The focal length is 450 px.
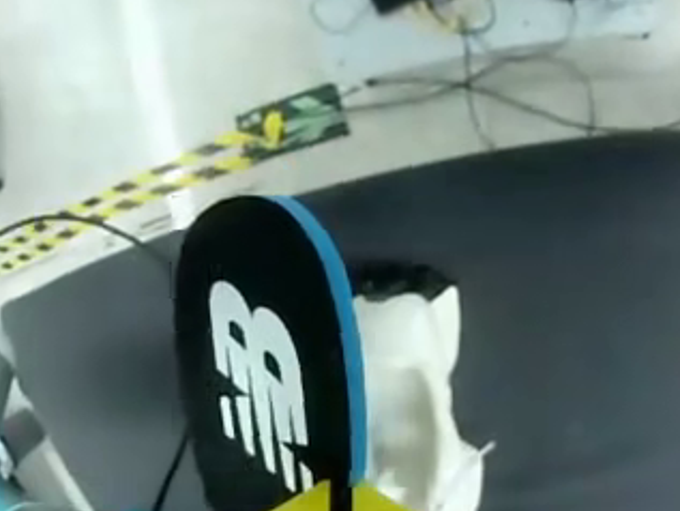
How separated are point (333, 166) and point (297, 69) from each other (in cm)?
27.3

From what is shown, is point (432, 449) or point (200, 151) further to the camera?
point (200, 151)

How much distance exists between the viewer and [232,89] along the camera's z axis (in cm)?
115.4

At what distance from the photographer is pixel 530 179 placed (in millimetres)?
321

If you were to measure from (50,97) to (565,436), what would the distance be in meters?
1.789

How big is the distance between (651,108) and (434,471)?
102.1cm

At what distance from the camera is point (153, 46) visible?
1.193m

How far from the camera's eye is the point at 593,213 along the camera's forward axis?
0.312 metres

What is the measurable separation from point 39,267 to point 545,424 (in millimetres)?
1853

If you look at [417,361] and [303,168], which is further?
[303,168]

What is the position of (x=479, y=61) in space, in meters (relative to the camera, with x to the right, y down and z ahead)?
(0.304, -0.441, 0.914)

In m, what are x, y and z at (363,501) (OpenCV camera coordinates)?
(0.006, 0.062, 0.103)

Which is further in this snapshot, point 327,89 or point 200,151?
point 200,151

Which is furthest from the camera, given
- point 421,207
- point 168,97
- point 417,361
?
point 168,97

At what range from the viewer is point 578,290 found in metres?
0.328

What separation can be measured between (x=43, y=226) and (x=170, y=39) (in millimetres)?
886

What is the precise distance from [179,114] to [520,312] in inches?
45.65

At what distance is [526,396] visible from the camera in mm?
360

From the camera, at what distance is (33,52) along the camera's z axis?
1336 mm

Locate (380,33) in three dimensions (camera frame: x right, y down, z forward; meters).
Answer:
(0.088, -0.503, 0.932)

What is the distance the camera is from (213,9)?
111.3cm

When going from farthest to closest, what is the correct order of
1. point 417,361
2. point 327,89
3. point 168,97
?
point 168,97, point 327,89, point 417,361

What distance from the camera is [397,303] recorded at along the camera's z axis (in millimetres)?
300
